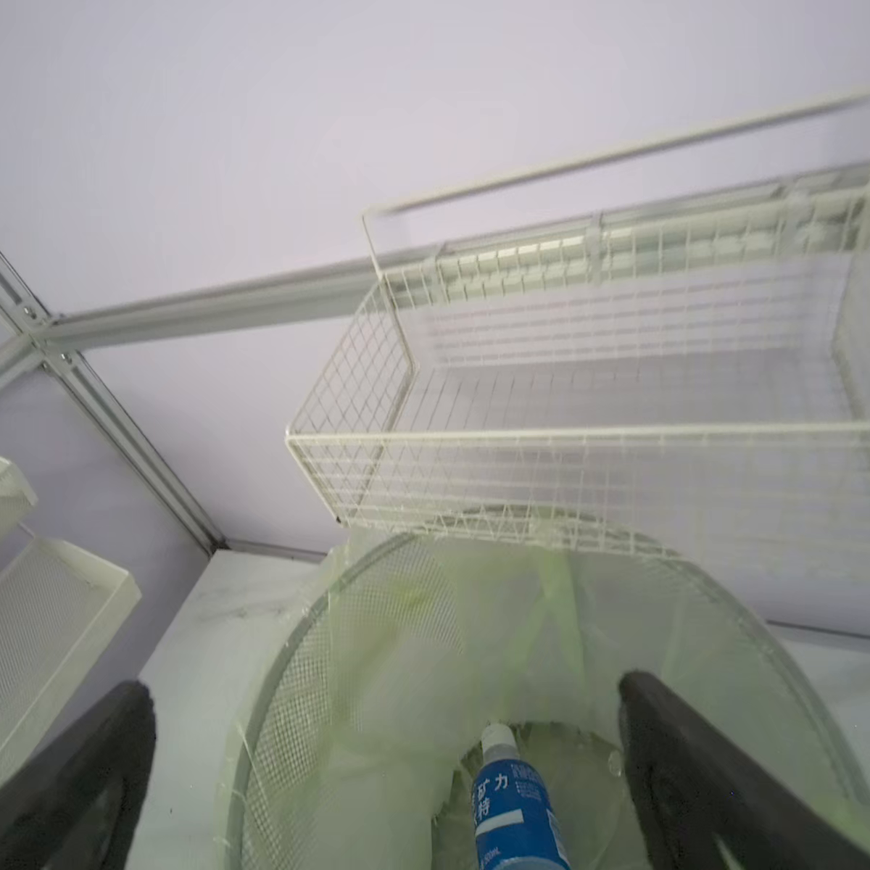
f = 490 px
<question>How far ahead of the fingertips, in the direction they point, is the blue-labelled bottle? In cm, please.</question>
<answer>12.7 cm</answer>
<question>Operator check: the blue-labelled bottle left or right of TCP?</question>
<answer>right</answer>
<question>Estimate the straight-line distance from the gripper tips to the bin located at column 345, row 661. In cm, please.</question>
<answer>24.3 cm</answer>
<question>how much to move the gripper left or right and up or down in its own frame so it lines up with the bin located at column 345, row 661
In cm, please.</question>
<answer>left 1.9 cm, down 18.6 cm</answer>
